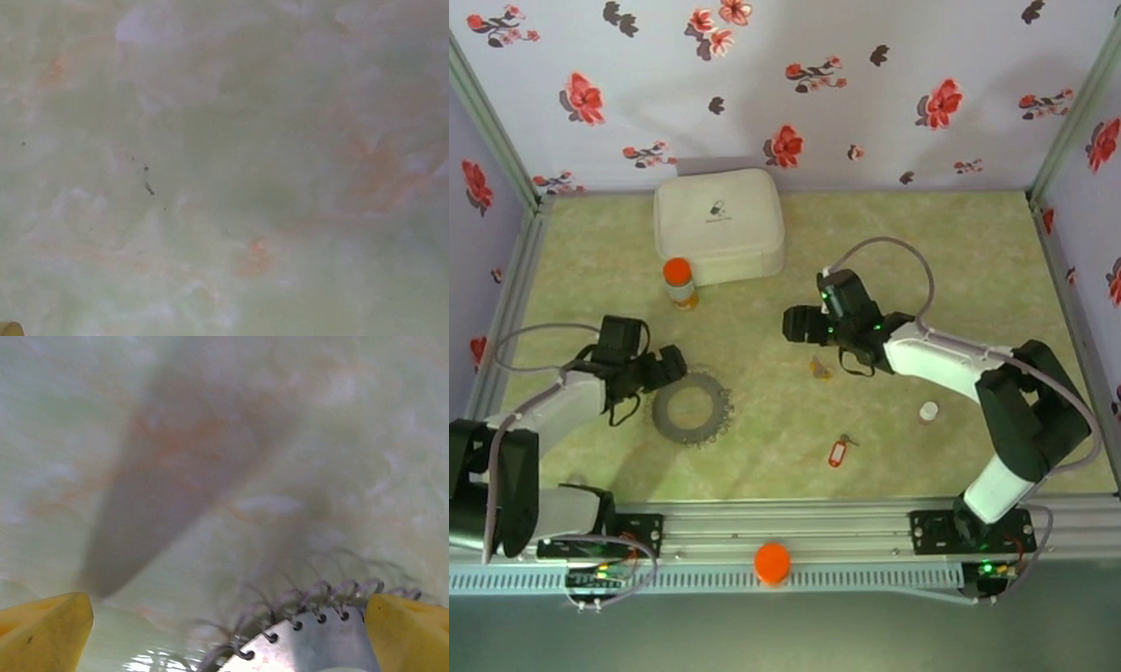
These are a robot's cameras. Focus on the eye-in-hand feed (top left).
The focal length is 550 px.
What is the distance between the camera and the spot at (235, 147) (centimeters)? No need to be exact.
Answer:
around 20 centimeters
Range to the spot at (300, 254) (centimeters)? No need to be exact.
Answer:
around 18 centimeters
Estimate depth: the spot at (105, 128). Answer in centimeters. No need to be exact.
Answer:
around 22 centimeters
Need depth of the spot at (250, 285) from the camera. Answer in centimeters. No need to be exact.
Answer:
around 18 centimeters
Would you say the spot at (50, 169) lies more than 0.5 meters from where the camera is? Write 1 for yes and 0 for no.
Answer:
0
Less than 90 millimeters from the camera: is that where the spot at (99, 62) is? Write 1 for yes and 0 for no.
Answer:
0
